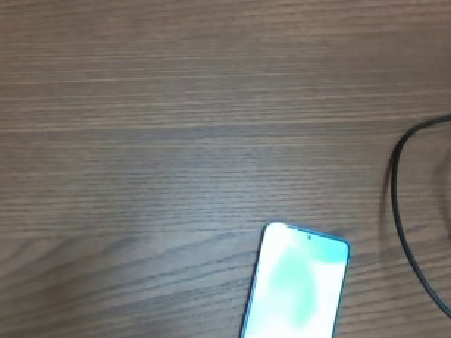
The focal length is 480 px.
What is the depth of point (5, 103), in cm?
39.8
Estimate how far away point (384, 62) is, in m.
0.43
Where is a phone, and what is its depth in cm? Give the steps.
Position in the image: (294, 303)
Opposite edges: (245, 315), (333, 334)
Span in the image = sqrt((333 - 245)^2 + (334 - 315)^2) = 90 px
Real span ≈ 7.5 cm
Distance = focal length * real span / span in the image = 480 * 7.5 / 90 = 40.0 cm
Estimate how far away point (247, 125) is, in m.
0.42
